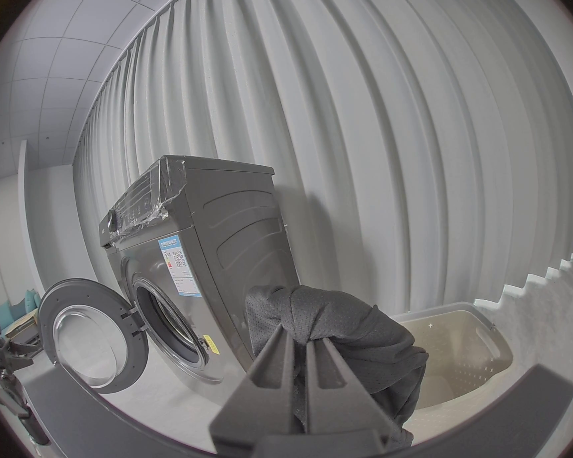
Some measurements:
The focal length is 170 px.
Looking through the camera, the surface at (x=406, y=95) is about 46 cm away.
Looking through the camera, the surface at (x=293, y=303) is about 8 cm away.
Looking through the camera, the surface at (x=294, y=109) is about 65 cm away.
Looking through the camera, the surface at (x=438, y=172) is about 50 cm away.
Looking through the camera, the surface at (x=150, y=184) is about 24 cm away.
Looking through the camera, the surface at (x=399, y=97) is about 48 cm away.
